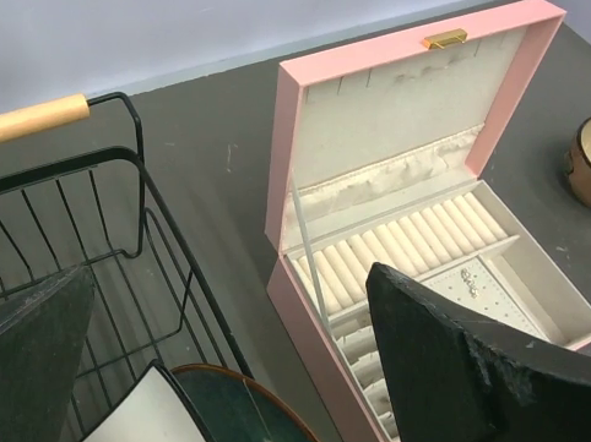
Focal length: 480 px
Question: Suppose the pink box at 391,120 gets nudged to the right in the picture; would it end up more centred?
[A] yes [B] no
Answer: B

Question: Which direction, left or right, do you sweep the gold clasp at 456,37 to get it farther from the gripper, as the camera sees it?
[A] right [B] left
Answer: A

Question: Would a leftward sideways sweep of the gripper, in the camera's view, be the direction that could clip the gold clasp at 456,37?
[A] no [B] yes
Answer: A

